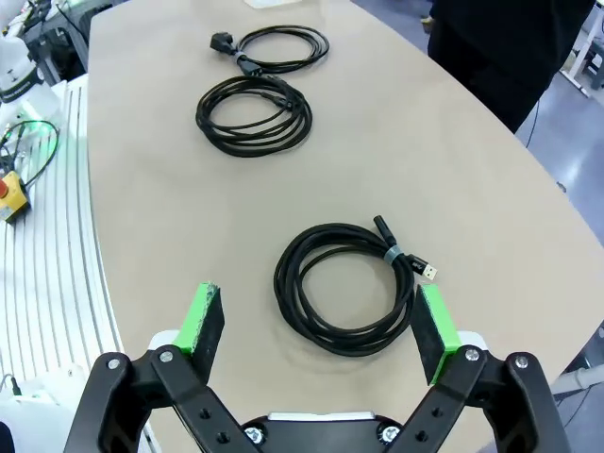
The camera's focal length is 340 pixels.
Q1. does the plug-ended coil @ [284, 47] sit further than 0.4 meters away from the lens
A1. yes

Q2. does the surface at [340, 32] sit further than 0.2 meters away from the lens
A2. yes

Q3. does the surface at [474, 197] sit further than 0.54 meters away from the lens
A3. no

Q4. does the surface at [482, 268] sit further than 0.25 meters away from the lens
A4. yes

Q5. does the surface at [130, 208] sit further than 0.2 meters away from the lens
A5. yes

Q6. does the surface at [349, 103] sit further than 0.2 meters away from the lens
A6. yes

